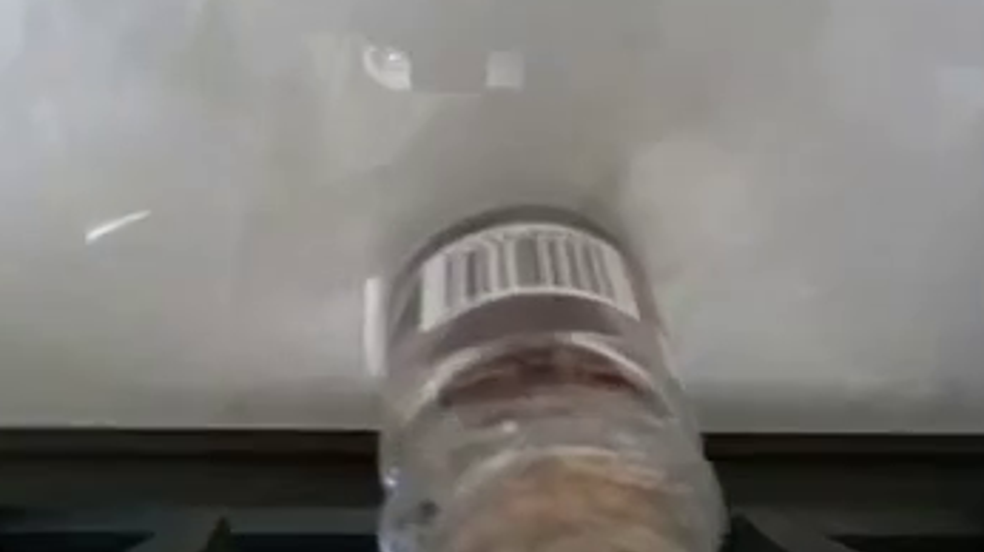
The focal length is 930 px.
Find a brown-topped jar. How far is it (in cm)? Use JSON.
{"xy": [550, 533], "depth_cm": 10.0}
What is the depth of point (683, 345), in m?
0.158
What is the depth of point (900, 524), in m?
0.164
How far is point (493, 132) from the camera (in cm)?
13.4
